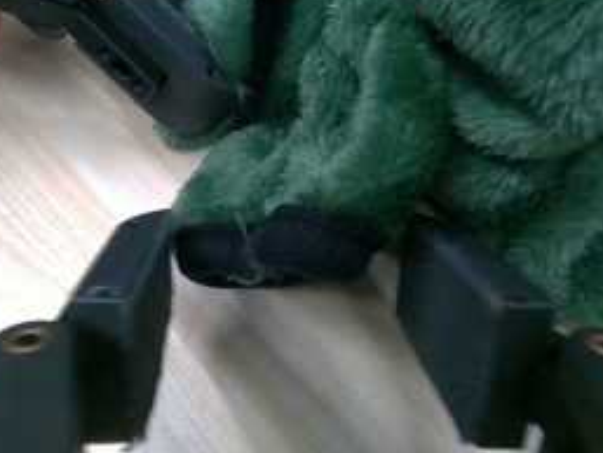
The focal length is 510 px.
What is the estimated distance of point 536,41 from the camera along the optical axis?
9.1 centimetres

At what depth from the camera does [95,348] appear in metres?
0.066

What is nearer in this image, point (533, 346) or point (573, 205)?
point (533, 346)

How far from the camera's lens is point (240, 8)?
11.2 cm

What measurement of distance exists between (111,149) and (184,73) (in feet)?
0.146

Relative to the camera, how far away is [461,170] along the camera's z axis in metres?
0.105

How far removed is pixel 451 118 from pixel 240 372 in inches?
2.72

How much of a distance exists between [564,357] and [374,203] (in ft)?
0.146

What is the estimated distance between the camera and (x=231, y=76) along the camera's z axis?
0.386ft

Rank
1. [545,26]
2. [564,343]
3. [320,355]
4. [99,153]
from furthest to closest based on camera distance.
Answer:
[99,153], [320,355], [545,26], [564,343]

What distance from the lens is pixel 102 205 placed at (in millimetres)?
137

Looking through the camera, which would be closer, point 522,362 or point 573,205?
point 522,362

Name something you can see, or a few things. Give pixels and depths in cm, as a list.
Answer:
- black cuff (273, 249): 10.0 cm

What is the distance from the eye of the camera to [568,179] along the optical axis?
0.345ft

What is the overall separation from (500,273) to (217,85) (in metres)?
0.072

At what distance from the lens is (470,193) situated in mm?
96

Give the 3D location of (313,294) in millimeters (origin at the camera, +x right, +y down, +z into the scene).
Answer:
(2, 16, 122)

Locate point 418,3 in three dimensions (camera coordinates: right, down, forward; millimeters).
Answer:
(21, -41, 96)
